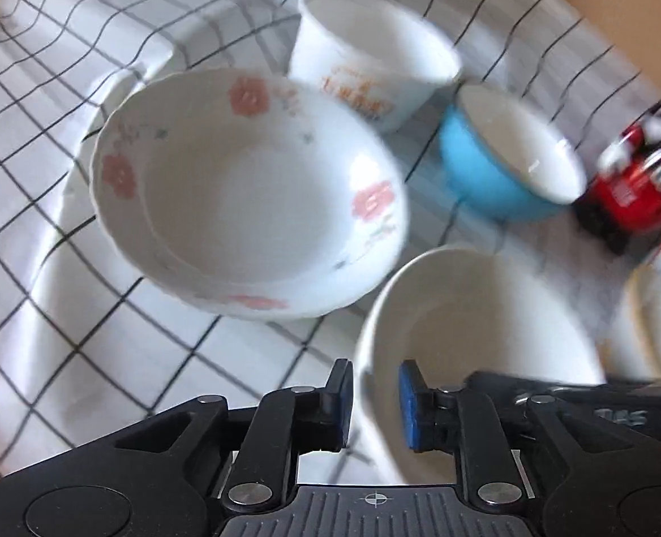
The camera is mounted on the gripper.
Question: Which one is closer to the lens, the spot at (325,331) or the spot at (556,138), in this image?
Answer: the spot at (325,331)

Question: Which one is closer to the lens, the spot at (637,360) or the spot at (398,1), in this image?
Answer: the spot at (637,360)

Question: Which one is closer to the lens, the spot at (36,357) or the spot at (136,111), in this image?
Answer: the spot at (36,357)

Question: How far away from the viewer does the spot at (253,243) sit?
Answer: 24.6 cm

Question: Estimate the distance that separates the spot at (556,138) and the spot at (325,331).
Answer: 28.3 cm

